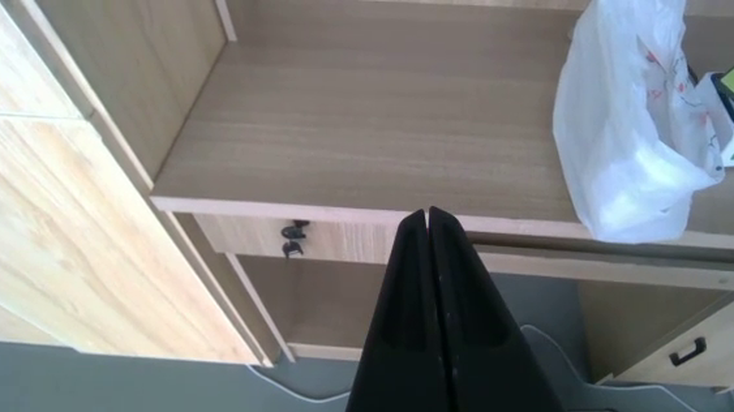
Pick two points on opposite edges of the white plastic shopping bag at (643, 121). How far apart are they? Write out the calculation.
Real size ≈ 19.1 cm
Opposite edges: (553, 121), (712, 121)
Apparent size = 712 - 553 = 159 px
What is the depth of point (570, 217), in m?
0.496
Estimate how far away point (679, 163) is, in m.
0.389
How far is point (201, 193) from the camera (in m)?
0.516
